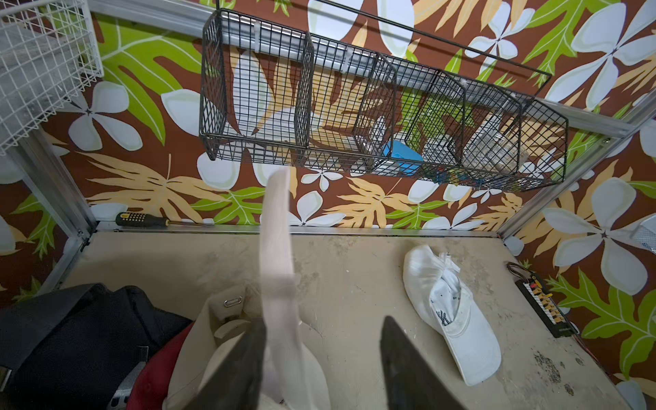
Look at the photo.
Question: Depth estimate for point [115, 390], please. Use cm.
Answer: about 29.4 centimeters

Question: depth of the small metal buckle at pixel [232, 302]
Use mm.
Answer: about 330 millimeters

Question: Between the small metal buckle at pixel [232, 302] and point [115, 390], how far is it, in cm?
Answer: about 16.7 centimeters

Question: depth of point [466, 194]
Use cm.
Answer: about 66.5 centimeters

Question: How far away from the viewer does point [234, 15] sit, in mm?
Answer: about 282 millimeters

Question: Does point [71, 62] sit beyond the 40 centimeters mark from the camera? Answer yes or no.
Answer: no

